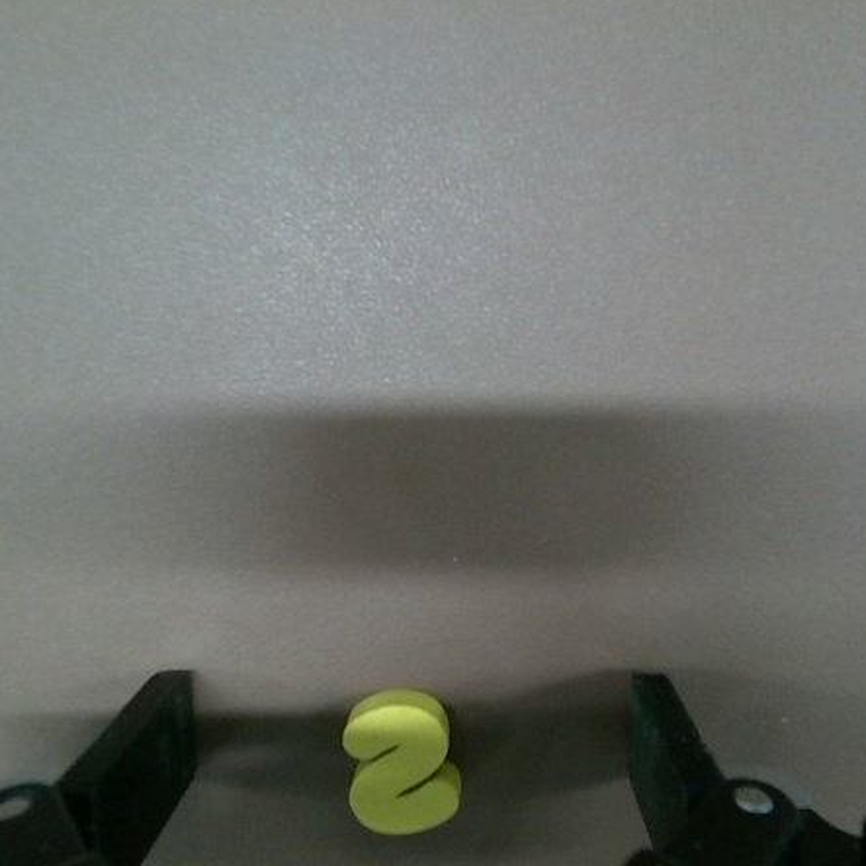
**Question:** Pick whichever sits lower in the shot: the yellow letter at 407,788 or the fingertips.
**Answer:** The yellow letter at 407,788

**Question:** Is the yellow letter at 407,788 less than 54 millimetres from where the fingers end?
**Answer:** Yes

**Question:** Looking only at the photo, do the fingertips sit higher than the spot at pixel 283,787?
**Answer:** Yes

